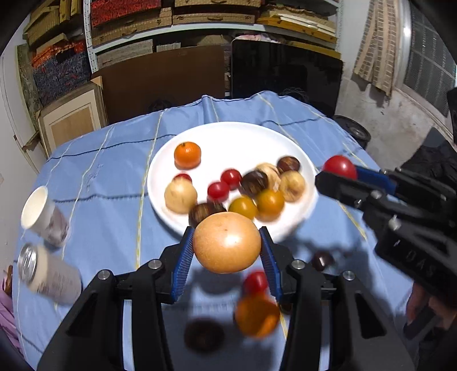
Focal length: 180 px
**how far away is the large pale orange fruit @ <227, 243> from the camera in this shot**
9.5 cm.

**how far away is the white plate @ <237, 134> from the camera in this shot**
33.6 cm.

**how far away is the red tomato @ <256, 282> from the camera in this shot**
15.7 cm.

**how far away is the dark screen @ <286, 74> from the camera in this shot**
99.2 cm.

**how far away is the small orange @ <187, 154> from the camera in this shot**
26.8 cm.

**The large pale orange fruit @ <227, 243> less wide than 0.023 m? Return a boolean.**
False

